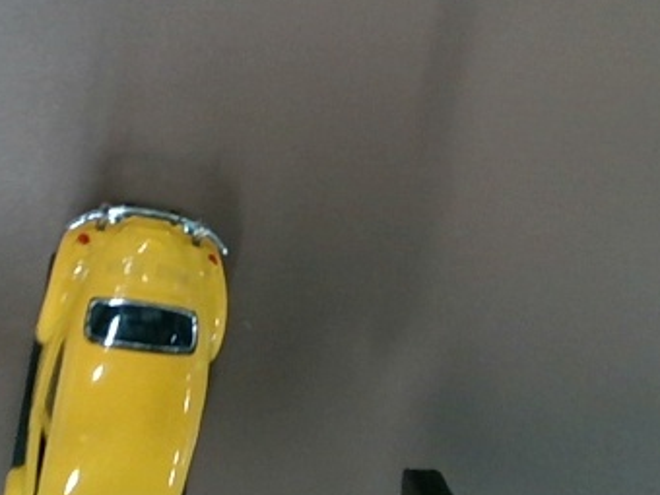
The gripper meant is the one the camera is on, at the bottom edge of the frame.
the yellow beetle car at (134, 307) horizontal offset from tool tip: 9 millimeters to the left
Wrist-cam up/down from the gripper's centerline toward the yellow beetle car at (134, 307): Up
